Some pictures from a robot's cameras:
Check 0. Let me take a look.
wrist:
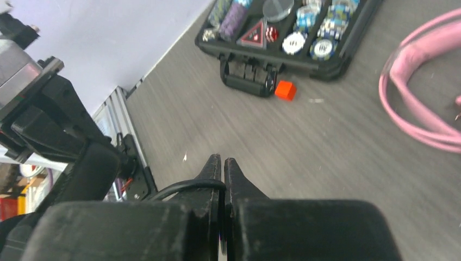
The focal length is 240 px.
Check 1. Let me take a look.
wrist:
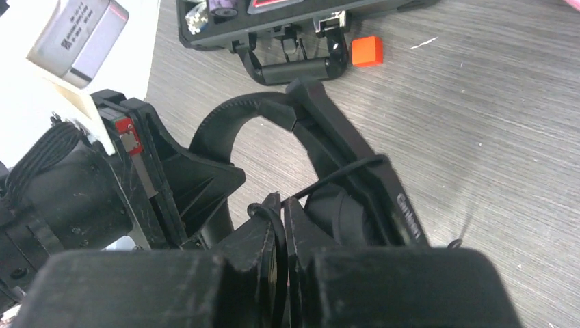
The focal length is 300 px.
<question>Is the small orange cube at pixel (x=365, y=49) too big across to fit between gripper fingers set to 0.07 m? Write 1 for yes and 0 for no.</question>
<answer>0</answer>
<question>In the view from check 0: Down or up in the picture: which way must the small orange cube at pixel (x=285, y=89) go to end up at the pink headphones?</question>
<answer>up</answer>
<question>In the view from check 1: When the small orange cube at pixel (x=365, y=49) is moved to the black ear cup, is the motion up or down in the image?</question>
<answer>down</answer>
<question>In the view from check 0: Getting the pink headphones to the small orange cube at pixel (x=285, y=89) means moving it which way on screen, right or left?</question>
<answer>left</answer>
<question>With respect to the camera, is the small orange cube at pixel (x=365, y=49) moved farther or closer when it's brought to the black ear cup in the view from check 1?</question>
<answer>closer</answer>
